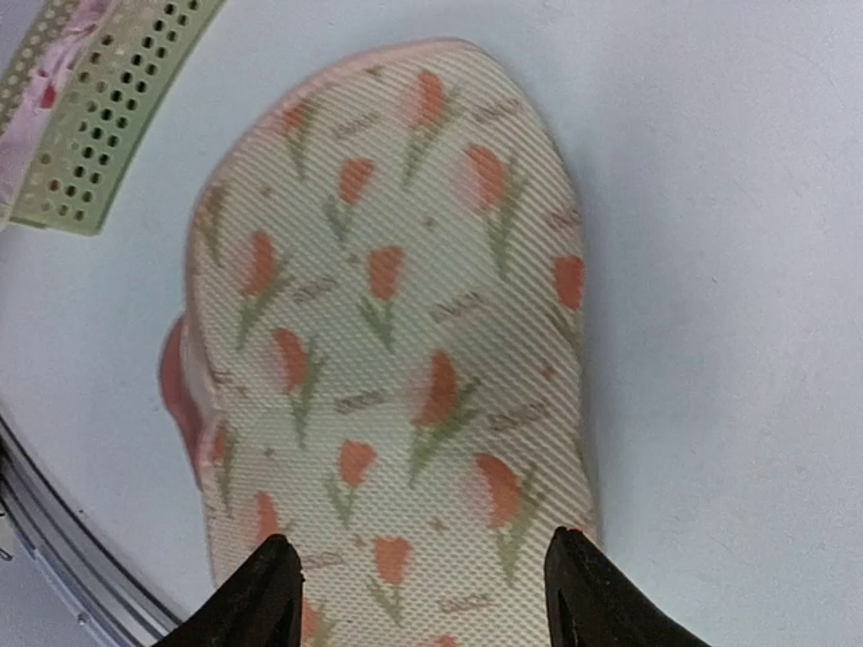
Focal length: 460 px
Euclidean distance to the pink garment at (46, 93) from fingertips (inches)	15
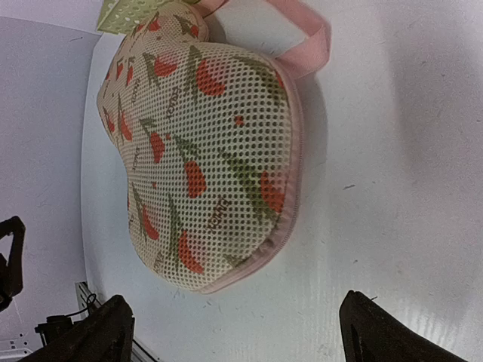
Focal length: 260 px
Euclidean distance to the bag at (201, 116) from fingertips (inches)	4
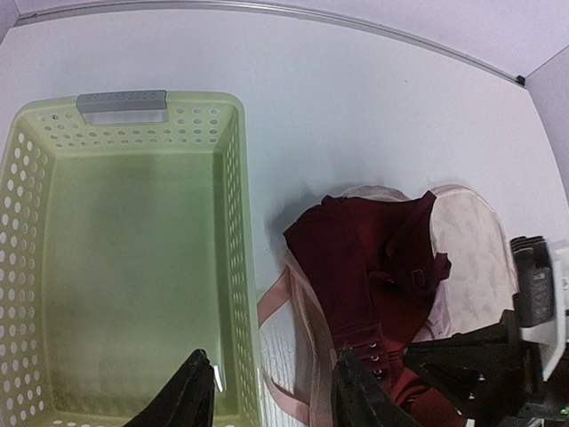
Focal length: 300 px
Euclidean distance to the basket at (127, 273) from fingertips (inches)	8
